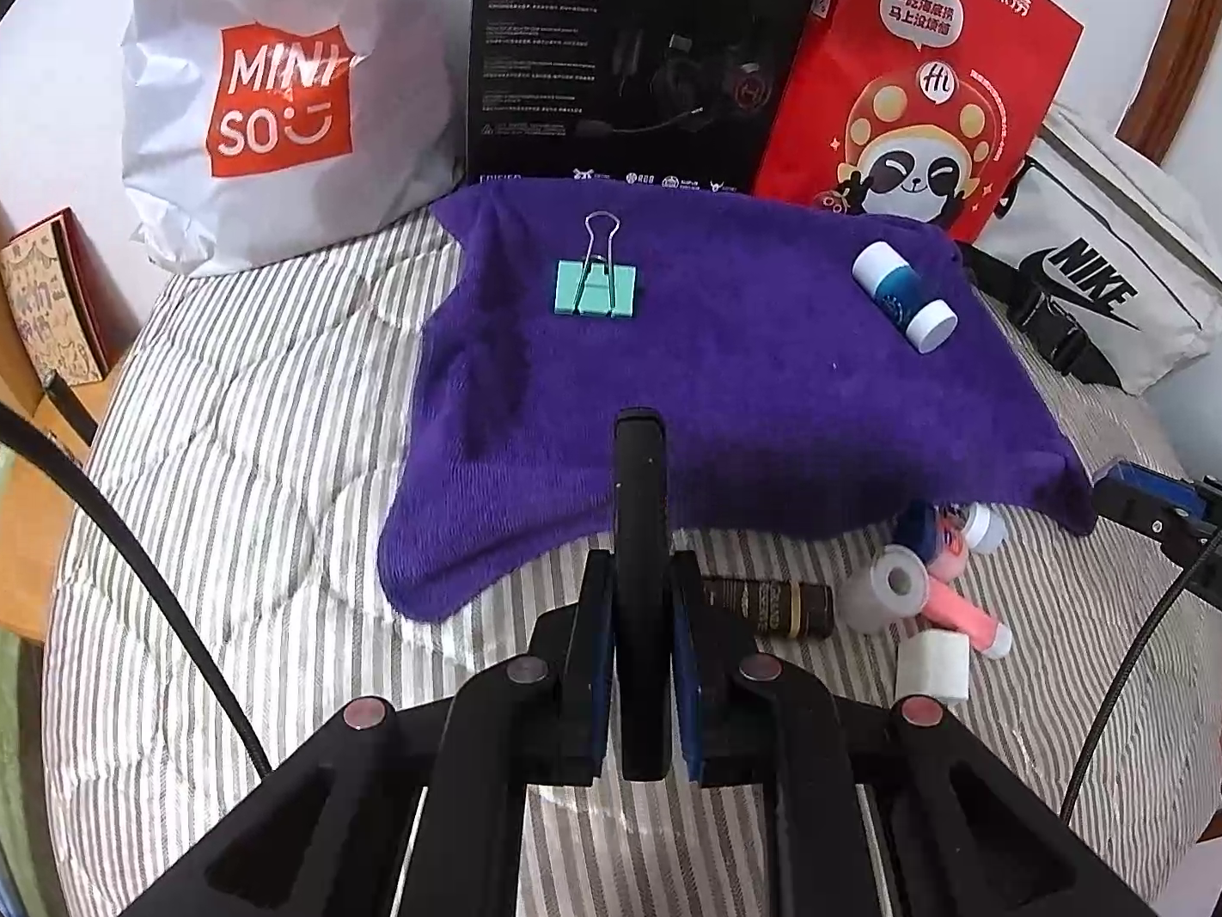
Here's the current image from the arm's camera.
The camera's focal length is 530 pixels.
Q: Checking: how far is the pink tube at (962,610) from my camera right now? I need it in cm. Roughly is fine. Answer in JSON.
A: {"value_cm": 20}
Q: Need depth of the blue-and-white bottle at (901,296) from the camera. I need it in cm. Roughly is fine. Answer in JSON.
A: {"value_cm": 30}
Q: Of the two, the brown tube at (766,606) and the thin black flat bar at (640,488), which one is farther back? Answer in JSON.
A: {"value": "brown tube"}
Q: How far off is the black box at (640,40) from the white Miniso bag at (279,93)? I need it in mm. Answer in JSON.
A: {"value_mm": 209}
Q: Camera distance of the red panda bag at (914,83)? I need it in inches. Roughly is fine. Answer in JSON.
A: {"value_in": 11}
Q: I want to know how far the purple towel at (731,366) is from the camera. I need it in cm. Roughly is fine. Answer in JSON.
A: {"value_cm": 27}
